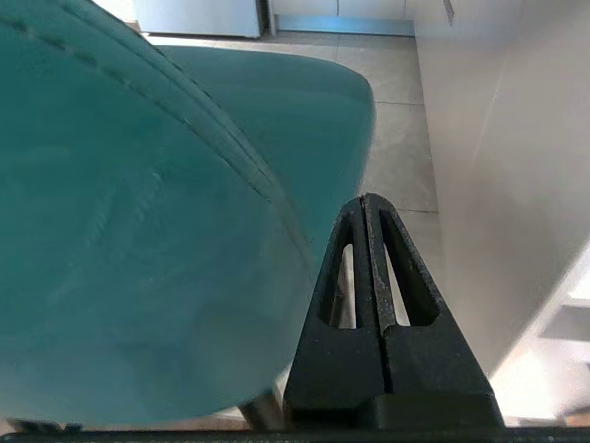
(1) Has the spot at 428,19 got more than 110 cm of space between it and the camera?
Solution: Yes.
(2) How far do you reckon the spot at 501,237 is from the spot at 153,404?
Solution: 50 cm.
(3) Please give distance of the spot at 377,187 from the spot at 428,19.
Solution: 78 cm.
(4) Say the depth of the spot at 542,400.
Solution: 64 cm.
(5) Which one's nearer, the spot at 153,404 or the spot at 414,130?
Solution: The spot at 153,404.
(6) which is deeper the spot at 380,23 or the spot at 377,187
Solution: The spot at 380,23.
(7) Estimate depth: the spot at 501,237.
Solution: 54 cm.
